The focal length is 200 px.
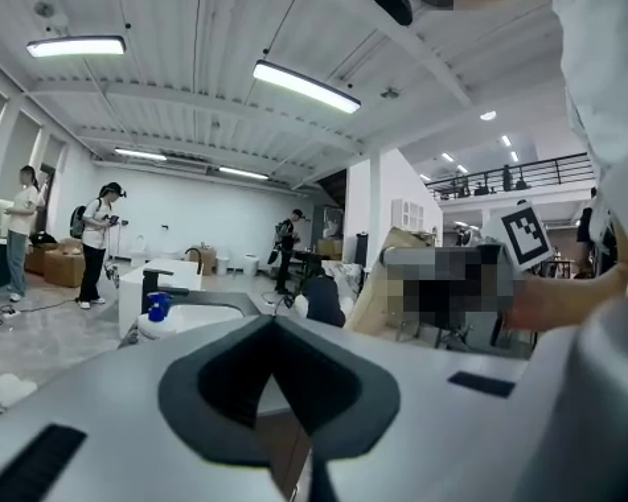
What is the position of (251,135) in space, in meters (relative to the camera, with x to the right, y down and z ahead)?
(-1.064, -2.088, 3.091)

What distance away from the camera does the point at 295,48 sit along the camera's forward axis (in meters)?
1.337

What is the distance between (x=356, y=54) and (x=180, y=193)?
14.865 feet

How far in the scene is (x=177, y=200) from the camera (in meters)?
3.962

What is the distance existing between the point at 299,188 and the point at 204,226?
8.476ft

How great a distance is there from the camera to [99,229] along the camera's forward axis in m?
1.485

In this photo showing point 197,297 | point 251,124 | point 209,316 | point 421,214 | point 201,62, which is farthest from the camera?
point 421,214

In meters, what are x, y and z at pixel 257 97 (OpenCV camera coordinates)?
(-0.668, -2.009, 2.063)

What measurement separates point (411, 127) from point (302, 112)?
62.27 inches

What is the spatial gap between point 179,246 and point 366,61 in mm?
5000

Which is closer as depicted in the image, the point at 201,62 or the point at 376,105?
the point at 201,62

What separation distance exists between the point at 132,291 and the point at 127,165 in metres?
4.019

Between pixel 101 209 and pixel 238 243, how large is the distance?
3.389m

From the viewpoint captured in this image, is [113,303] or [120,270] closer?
[113,303]

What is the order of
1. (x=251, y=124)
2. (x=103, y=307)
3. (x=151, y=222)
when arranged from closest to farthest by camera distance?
(x=103, y=307) → (x=251, y=124) → (x=151, y=222)

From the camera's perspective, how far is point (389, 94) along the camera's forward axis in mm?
1578

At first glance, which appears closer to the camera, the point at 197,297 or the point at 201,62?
the point at 197,297

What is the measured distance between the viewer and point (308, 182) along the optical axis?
15.002 ft

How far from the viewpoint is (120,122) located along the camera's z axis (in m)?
1.983

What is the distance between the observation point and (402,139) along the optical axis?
2.607 meters

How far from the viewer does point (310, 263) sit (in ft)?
12.265

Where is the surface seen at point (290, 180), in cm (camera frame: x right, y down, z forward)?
(-55.6, -175.5, 472.3)

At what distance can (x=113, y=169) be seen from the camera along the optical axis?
2973 mm
